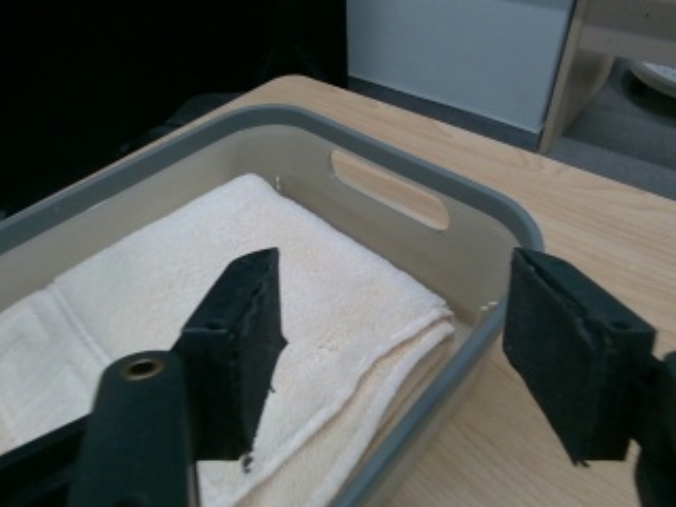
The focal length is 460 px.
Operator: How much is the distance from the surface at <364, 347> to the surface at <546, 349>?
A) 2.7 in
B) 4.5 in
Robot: B)
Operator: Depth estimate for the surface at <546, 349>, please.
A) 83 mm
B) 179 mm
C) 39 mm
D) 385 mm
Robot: A)
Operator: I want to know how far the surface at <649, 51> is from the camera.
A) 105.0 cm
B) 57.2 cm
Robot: A)
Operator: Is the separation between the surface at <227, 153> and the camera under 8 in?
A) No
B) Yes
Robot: A)
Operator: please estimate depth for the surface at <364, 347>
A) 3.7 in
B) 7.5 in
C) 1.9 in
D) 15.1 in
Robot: B)
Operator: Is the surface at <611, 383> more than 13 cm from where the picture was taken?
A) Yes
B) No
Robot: B)
